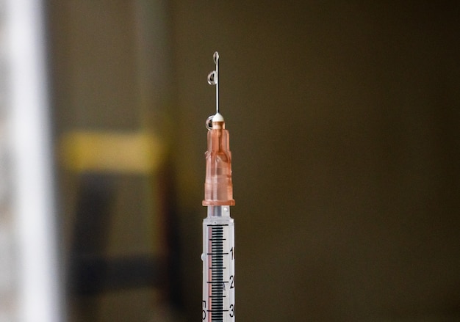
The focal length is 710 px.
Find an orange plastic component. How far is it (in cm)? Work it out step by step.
Position in the image: (218, 168)
Opposite edges: (218, 122), (218, 205)
Apparent size = 205 - 122 = 83 px
Actual size ≈ 1.7 cm
Depth = focal length * actual size / apparent size = 710 * 1.7 / 83 = 14.5 cm
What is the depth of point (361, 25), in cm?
17.5
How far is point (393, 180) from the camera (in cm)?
17.6
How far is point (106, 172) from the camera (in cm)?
15.7
